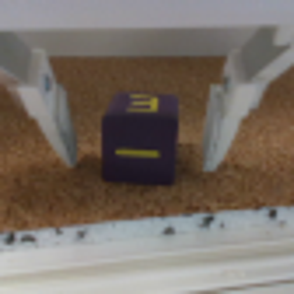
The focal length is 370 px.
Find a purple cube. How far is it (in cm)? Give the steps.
Location: (141, 141)
Opposite edges: (103, 138), (176, 138)
Size in pixels = 176 - 103 = 73 px
Actual size ≈ 3.4 cm
Distance = focal length · actual size / size in pixels = 370 · 3.4 / 73 = 17.2 cm
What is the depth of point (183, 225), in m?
0.164
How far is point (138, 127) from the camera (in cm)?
17.0
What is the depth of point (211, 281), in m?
0.141
